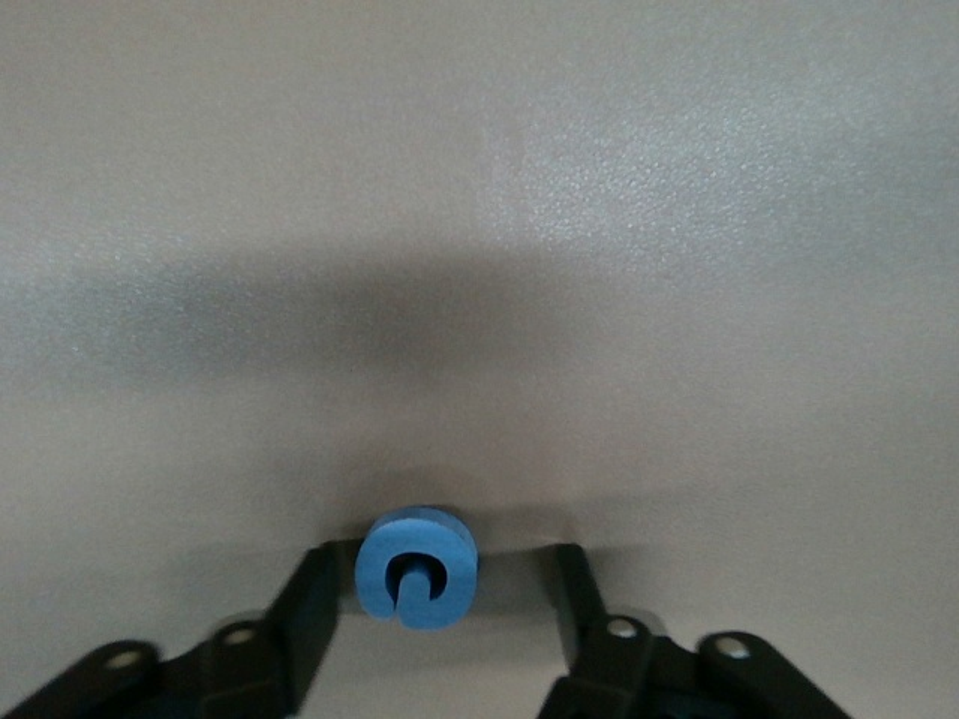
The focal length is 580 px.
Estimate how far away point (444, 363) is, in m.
0.143
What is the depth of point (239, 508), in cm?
15.2
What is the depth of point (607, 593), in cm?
15.2
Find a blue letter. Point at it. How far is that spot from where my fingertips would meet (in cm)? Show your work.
Where the fingertips would meet: pixel (445, 572), depth ≈ 16.4 cm
Blue letter: pixel (417, 566), depth ≈ 14.7 cm
Forward = object depth - fingertip depth = 14.7 - 16.4 = -1.7 cm
Right of the fingertips ≈ -0.6 cm
Down from the fingertips ≈ -0.7 cm
Total distance = sqrt(forward^2 + right^2 + down^2) = sqrt((-1.7)^2 + (-0.6)^2 + (-0.7)^2) = 1.9 cm
